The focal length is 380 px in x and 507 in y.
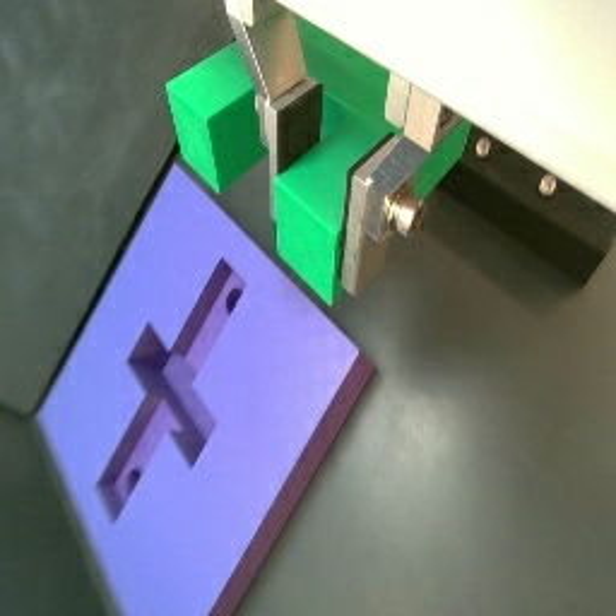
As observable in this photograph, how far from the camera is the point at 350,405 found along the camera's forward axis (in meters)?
0.289

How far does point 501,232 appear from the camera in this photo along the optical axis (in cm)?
28.2

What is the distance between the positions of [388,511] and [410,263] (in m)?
0.144

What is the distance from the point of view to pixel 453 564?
0.252m

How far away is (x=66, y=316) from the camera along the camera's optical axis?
436mm

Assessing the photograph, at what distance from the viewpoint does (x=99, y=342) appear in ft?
1.153

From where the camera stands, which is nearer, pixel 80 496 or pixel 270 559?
pixel 270 559

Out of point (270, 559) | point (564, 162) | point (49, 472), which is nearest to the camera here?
point (564, 162)

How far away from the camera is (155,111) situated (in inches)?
16.60

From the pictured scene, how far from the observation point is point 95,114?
40.5 cm

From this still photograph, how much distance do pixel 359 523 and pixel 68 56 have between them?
44.0 centimetres

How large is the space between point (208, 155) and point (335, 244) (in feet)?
0.258

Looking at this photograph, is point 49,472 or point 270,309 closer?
point 270,309

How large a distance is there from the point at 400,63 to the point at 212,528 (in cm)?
26.1

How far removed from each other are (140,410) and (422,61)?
31.3 cm

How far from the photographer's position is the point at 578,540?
22.9 centimetres

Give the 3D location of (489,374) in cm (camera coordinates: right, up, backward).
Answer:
(13.4, -3.4, -26.6)

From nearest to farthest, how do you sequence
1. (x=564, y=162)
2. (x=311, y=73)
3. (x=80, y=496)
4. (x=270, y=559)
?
(x=564, y=162) → (x=311, y=73) → (x=270, y=559) → (x=80, y=496)

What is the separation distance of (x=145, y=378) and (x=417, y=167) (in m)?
0.291

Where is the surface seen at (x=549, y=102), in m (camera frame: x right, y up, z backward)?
(0.040, 0.025, -0.060)

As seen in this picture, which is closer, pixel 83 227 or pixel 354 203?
pixel 354 203

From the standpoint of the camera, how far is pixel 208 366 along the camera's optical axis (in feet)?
0.977

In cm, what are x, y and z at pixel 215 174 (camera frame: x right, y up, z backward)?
(-4.1, 4.9, -18.1)
